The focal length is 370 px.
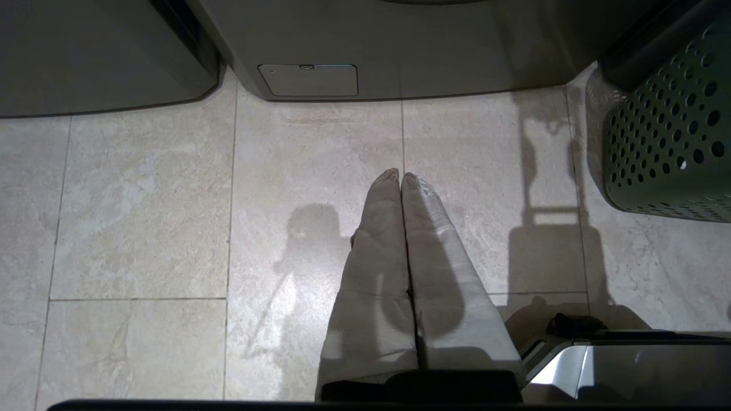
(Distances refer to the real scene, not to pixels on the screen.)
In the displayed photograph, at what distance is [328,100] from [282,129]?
0.107 metres

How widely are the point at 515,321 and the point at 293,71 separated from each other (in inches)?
23.05

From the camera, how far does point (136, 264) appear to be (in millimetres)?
706

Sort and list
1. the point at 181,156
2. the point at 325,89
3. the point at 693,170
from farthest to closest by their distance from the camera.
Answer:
the point at 181,156, the point at 325,89, the point at 693,170

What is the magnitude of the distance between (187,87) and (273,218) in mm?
287

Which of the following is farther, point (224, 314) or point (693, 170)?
point (224, 314)

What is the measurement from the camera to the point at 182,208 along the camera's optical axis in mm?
716

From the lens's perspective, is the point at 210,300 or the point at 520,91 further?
the point at 520,91

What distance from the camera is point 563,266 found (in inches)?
27.25

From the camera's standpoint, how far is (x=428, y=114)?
0.741 m

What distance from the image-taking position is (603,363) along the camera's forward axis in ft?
1.402

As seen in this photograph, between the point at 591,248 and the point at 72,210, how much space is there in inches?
39.08

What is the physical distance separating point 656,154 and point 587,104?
0.230m

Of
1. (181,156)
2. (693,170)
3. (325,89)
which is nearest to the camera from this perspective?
(693,170)

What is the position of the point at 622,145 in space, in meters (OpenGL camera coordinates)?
(0.443, 0.111, -0.645)

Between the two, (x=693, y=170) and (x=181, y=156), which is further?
(x=181, y=156)

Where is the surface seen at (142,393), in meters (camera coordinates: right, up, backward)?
(-0.407, -0.335, -0.675)

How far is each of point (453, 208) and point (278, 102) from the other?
399 millimetres

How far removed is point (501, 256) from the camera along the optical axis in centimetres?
69.6

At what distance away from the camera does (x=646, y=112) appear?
1.904ft

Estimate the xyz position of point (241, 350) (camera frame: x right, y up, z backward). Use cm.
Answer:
(-22.8, -25.7, -68.0)

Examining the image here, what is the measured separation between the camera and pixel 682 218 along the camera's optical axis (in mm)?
706

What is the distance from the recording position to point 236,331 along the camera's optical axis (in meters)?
0.684
